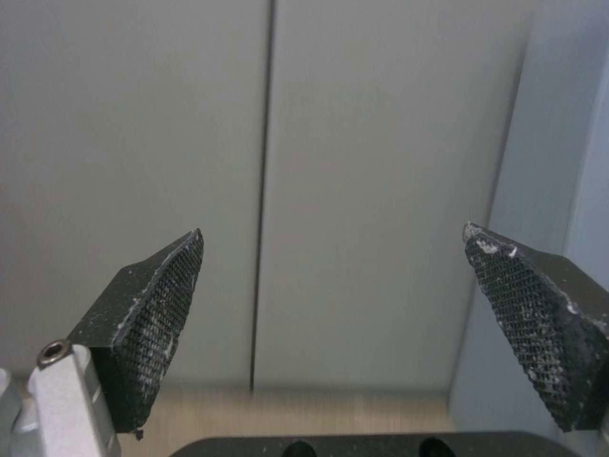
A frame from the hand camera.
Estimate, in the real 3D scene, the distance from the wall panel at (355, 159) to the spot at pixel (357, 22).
12.6 cm
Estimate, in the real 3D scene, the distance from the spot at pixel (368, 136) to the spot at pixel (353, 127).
2.2 cm
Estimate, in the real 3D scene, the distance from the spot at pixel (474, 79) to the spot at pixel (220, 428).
59.3 cm
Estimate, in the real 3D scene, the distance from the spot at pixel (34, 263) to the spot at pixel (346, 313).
47.4 cm
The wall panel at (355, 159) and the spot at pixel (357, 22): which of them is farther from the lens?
The wall panel at (355, 159)
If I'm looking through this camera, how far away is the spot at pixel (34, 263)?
45.1 cm
